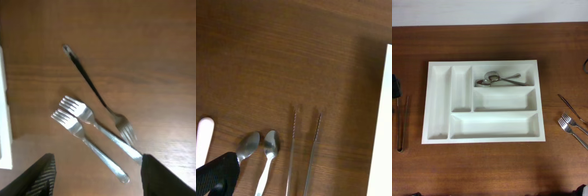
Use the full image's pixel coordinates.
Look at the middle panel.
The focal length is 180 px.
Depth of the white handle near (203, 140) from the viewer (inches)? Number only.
11.6
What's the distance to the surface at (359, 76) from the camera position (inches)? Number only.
12.1
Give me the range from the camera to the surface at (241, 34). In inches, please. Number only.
13.1
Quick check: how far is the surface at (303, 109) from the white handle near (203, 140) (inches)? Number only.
6.3
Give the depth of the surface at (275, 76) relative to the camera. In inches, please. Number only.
12.4
